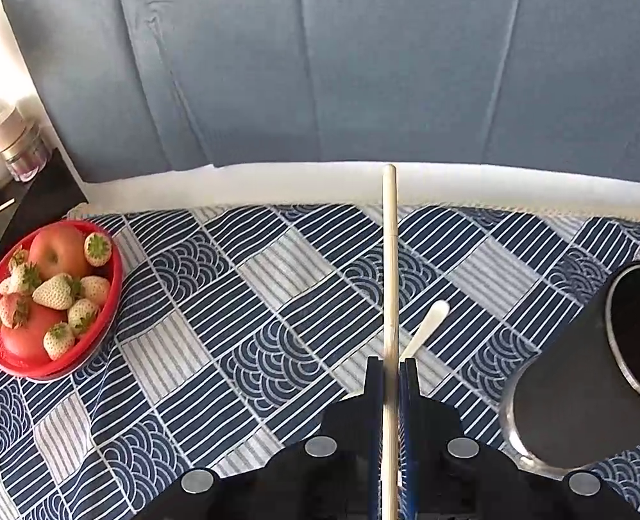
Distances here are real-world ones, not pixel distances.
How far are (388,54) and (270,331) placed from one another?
0.292 meters

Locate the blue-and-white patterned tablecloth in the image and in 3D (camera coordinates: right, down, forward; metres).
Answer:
[234,305], at (-0.085, 0.044, 0.381)

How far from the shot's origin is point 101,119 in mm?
442

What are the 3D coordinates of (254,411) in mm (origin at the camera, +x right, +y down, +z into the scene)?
(-58, 127, 314)

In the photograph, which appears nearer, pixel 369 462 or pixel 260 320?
pixel 369 462

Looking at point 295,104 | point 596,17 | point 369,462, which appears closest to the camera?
point 369,462

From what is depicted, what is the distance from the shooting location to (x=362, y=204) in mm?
445

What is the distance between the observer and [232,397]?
0.323 metres

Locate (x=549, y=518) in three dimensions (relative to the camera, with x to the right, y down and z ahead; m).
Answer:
(0.041, 0.049, 0.053)

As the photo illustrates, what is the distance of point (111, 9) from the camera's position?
0.320m

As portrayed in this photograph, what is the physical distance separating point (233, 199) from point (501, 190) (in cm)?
34.0

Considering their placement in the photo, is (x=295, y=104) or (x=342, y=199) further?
(x=342, y=199)

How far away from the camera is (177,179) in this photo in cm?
51.6

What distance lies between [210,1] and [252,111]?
142 mm

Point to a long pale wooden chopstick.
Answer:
[390, 305]

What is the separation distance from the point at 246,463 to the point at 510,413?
221mm

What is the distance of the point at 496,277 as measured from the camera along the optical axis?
1.217ft

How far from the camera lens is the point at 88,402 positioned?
0.328 metres

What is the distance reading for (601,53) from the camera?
0.975 feet
